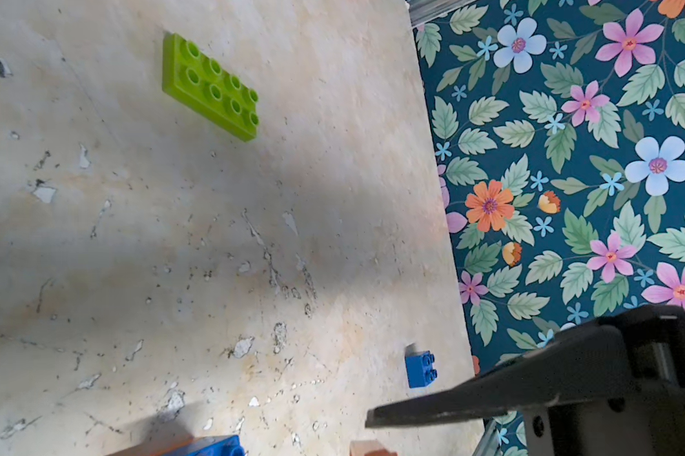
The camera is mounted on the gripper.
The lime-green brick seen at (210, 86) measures 31 mm across.
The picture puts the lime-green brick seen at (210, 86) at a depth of 250 mm.
